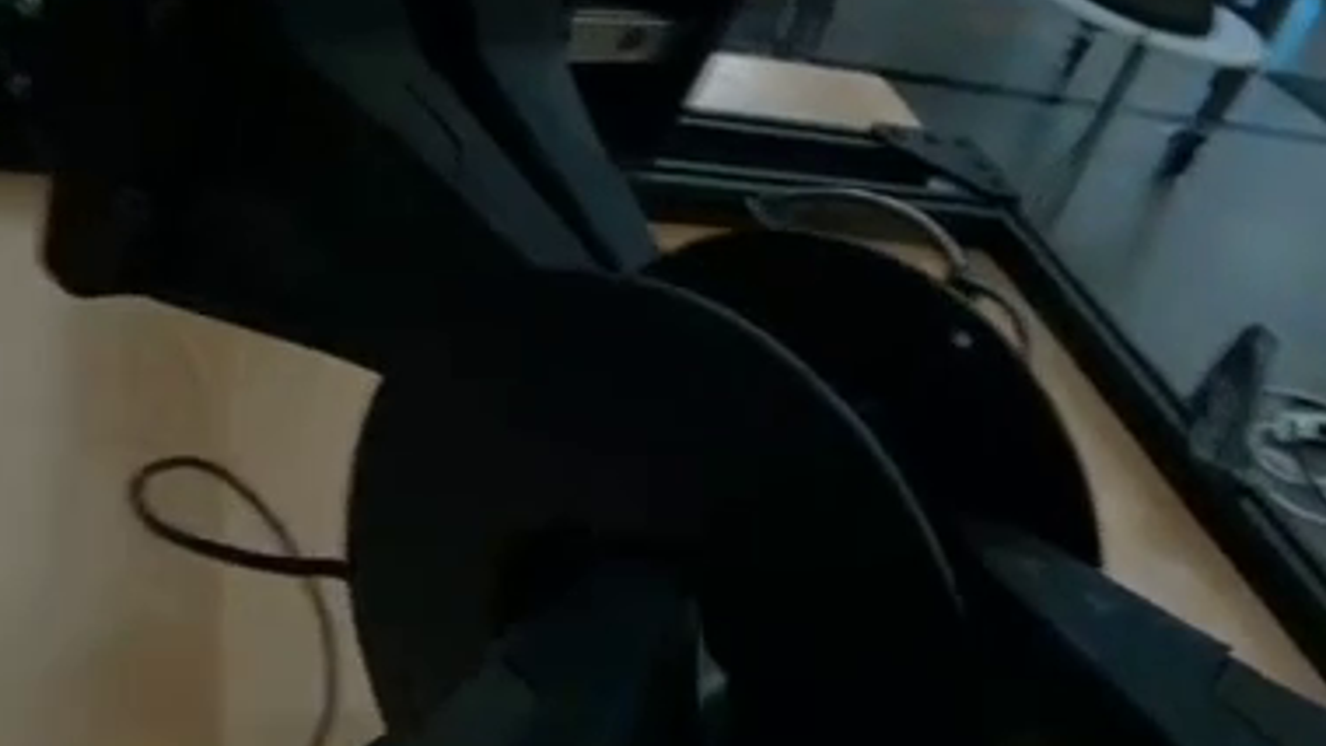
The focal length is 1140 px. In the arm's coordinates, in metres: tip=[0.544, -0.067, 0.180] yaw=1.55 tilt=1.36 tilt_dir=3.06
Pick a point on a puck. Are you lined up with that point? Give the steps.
Puck: at (642, 411)
Spot straight below the gripper: below the picture
Gap right in the picture ≈ -0.021 m
Gap up in the picture ≈ -0.005 m (measured parallel to the ground, though from here the point appears above the landing spot)
Picture right, in the arm's axes = (cos(yaw), sin(yaw)) = (cos(1.55), sin(1.55)) = (0.021, 1.000)
Picture up, in the arm's axes = (-sin(yaw), cos(yaw)) = (-1.000, 0.021)
Move = gap right × picture right + gap up × picture up = -0.021 × (0.021, 1.000) + (-0.005) × (-1.000, 0.021) = (0.005, -0.021) m
New position = tip + move = (0.544, -0.067) + (0.005, -0.021) = (0.549, -0.088) m
Distance to move = √(0.005² + (-0.021)²) = 0.022 m
Lined up (within 0.02 m)? 0.022 ≥ 0.02, so no
